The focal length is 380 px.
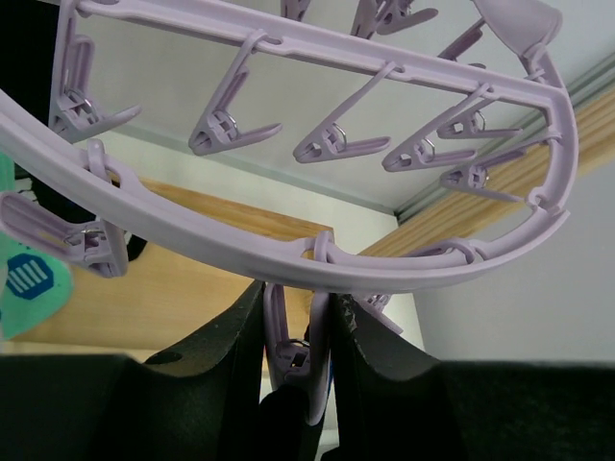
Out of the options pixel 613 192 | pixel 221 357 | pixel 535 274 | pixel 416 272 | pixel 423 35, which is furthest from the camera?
pixel 535 274

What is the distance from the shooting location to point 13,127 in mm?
90

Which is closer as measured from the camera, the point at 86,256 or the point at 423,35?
the point at 86,256

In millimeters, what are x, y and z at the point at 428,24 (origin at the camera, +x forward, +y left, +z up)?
(476, -154, 267)

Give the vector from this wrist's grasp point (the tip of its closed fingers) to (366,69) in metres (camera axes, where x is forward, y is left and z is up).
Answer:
(0.006, -0.028, 0.088)

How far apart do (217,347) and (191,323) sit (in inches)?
17.15

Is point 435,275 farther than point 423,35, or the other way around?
point 423,35

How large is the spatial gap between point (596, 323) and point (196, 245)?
24.28 inches

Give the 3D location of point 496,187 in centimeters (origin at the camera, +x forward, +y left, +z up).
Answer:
(34.7, -17.5, 4.3)

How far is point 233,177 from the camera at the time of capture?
0.646 meters

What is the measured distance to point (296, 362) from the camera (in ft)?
0.432

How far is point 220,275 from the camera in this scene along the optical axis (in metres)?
0.539

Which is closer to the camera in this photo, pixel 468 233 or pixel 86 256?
pixel 86 256

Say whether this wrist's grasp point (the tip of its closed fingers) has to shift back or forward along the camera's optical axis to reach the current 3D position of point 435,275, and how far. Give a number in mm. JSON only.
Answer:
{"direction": "back", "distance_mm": 30}

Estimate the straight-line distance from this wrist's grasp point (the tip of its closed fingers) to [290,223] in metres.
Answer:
0.448

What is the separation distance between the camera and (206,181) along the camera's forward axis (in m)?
0.612

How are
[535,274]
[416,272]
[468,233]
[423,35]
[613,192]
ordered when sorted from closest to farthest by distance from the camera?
[416,272] → [468,233] → [423,35] → [613,192] → [535,274]

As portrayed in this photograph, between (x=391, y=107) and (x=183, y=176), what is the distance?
1.147 feet

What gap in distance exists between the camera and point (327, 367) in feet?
0.415

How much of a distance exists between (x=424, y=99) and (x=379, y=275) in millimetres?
555

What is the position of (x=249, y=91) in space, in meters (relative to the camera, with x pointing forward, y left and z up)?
(0.556, 0.086, 0.210)

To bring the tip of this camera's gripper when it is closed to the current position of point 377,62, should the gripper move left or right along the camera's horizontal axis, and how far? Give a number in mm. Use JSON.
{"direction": "right", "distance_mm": 32}

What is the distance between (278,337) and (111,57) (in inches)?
20.11

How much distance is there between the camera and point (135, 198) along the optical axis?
0.094 meters

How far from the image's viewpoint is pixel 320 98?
0.577 meters

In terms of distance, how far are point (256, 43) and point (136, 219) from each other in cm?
8.3

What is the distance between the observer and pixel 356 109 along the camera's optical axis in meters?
0.601
